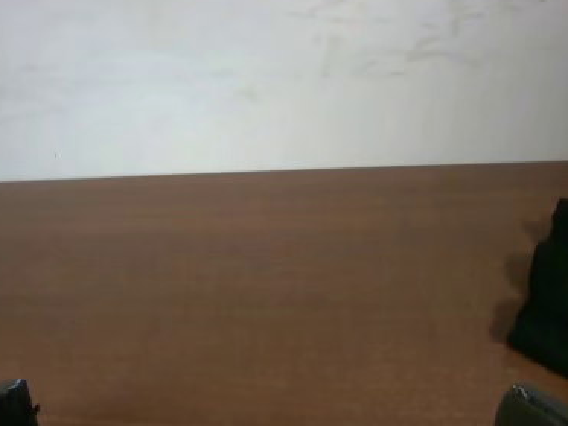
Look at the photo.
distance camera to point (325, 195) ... 22.3in
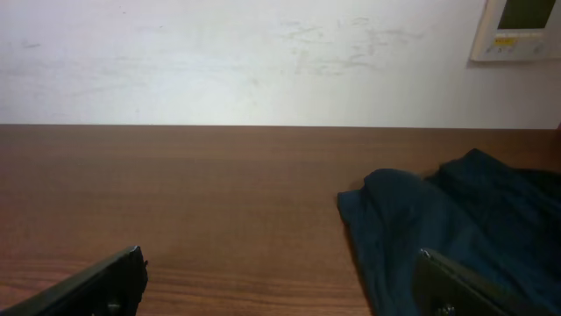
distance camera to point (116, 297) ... 3.1in
